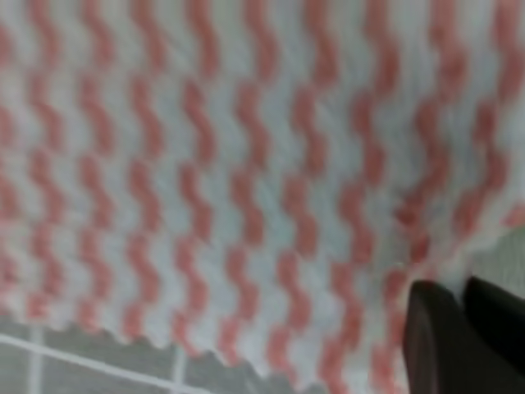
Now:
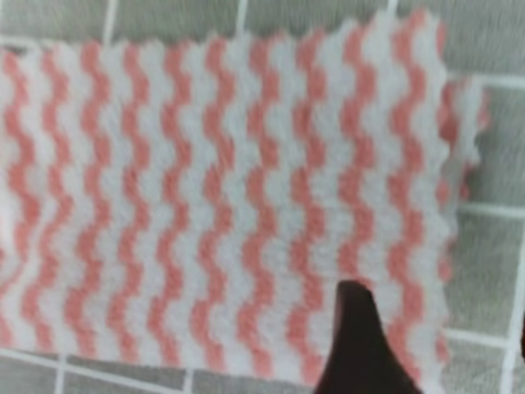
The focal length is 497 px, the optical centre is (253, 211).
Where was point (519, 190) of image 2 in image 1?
out of view
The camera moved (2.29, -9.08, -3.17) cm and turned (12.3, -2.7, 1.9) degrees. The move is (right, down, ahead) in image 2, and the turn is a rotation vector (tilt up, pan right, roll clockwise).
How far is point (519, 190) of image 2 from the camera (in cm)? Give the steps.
Match in image 1: out of view, so can't triangulate
Estimated depth ≈ 16.7 cm
